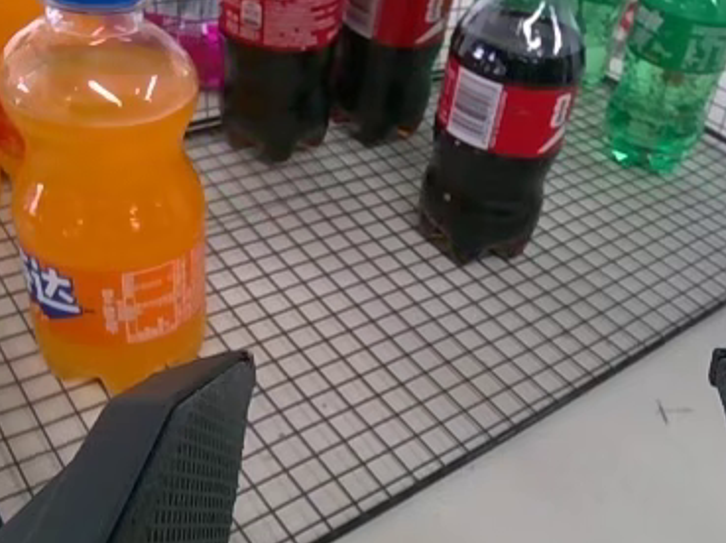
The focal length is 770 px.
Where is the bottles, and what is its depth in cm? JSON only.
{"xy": [109, 178], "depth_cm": 22.5}
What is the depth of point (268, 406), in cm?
29.7
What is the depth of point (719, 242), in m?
0.435
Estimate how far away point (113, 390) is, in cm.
27.6
